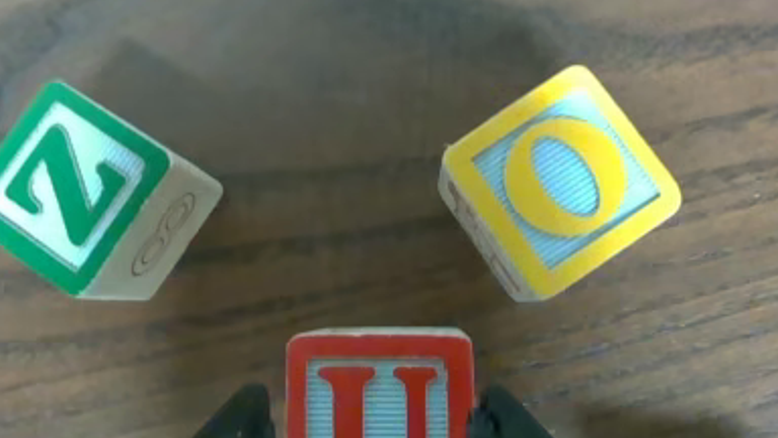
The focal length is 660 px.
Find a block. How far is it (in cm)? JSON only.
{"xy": [88, 199], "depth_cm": 11.4}
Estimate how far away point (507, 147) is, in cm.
11.0
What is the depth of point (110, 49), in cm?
15.1
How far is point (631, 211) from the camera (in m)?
0.106
